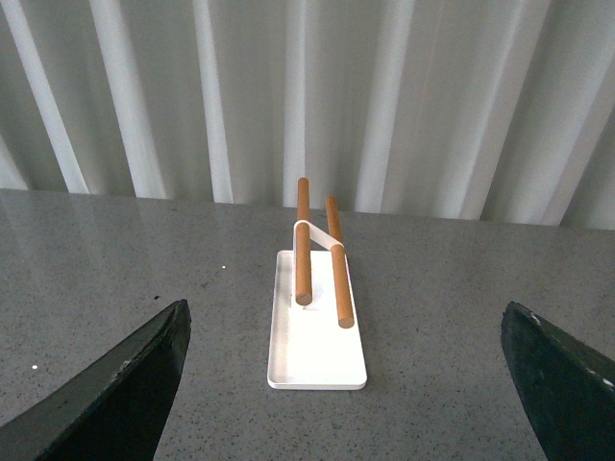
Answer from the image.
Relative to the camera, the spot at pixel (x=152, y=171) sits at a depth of 72.4 centimeters.
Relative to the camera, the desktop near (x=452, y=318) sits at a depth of 50.4 centimeters.
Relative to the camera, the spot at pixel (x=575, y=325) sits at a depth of 50.5 centimeters.
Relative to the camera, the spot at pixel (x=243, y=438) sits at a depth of 35.3 centimeters.
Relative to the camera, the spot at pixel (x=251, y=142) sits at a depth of 69.9 centimeters.
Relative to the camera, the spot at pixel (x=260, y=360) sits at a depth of 43.0 centimeters.
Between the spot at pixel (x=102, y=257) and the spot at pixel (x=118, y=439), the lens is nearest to the spot at pixel (x=118, y=439).
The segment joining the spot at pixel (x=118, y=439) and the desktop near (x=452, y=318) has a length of 49.4 centimeters.
